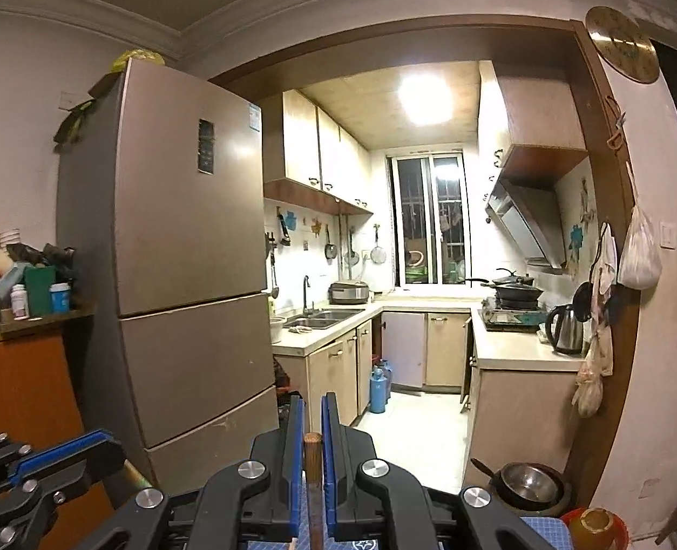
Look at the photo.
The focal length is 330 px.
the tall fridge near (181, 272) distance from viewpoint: 80.2 cm
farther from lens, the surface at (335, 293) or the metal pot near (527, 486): the surface at (335, 293)
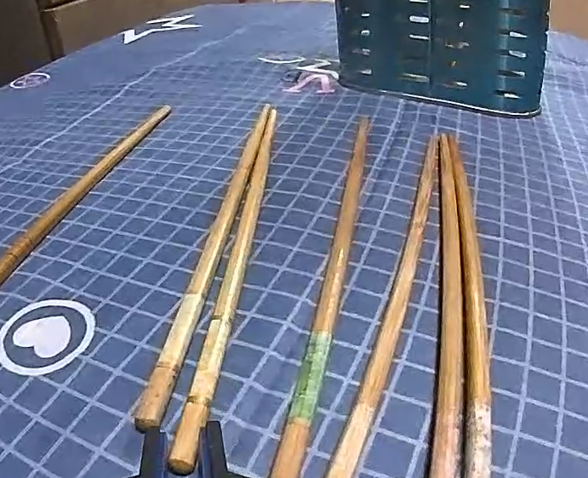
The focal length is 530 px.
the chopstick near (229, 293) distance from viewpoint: 17.2 cm
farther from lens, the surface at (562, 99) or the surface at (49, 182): the surface at (562, 99)
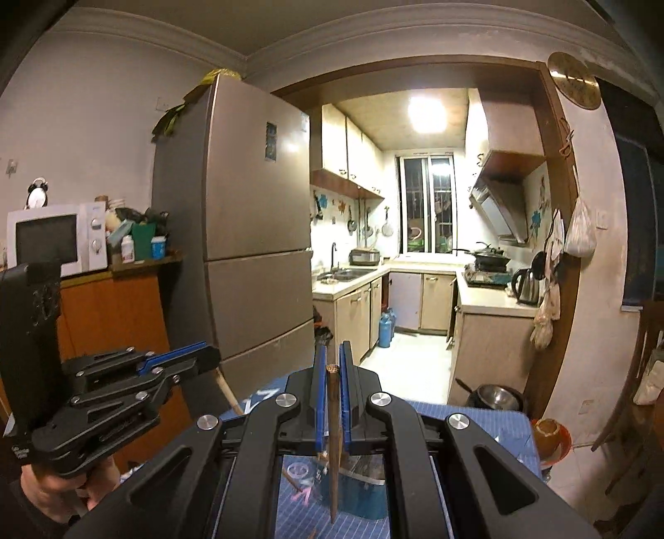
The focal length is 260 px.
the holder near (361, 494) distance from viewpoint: 27.3 cm
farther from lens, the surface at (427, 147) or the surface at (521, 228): the surface at (427, 147)
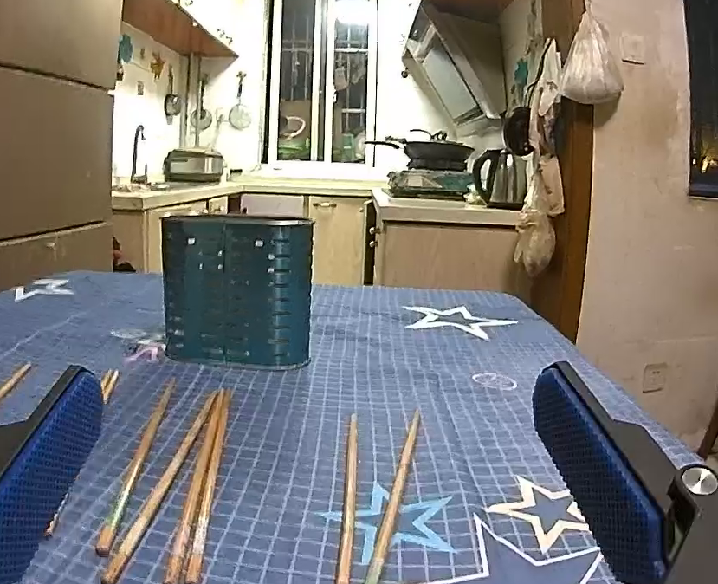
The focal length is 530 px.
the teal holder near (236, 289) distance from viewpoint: 48.1 cm
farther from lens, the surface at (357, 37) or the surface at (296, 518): the surface at (357, 37)
